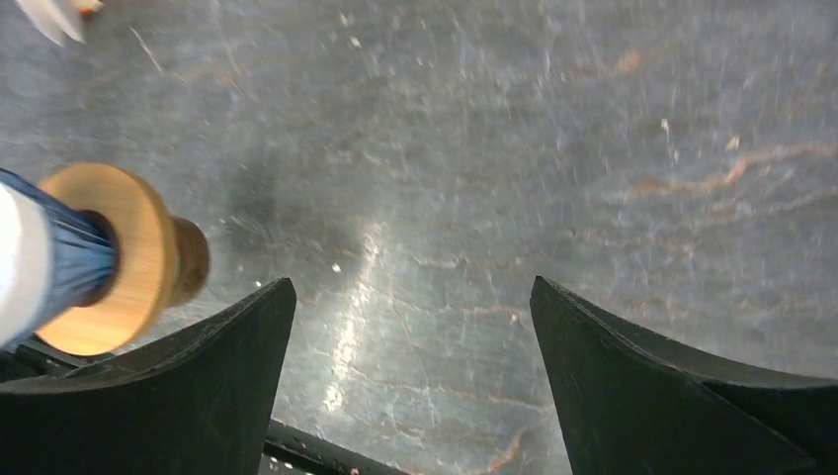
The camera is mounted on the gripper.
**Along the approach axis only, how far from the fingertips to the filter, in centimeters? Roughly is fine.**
4

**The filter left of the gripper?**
Yes.

